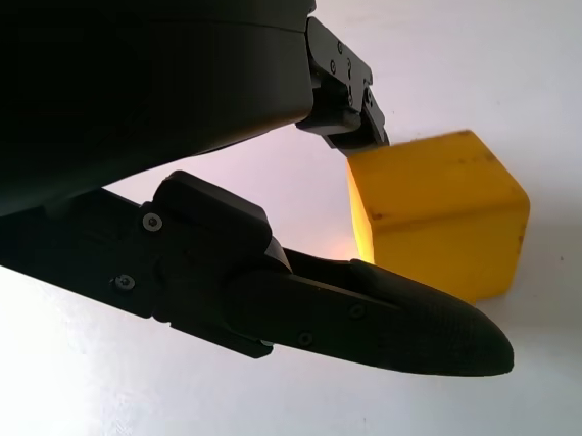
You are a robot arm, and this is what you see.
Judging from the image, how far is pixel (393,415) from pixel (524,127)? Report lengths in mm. roughly 190 millimeters
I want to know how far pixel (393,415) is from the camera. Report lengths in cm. roughly 14.7 centimeters
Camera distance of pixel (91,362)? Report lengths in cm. roughly 18.2 centimeters
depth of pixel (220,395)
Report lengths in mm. roughly 163 millimeters
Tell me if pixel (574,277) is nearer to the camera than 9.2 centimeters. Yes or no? no
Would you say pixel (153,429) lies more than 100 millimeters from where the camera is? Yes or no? yes
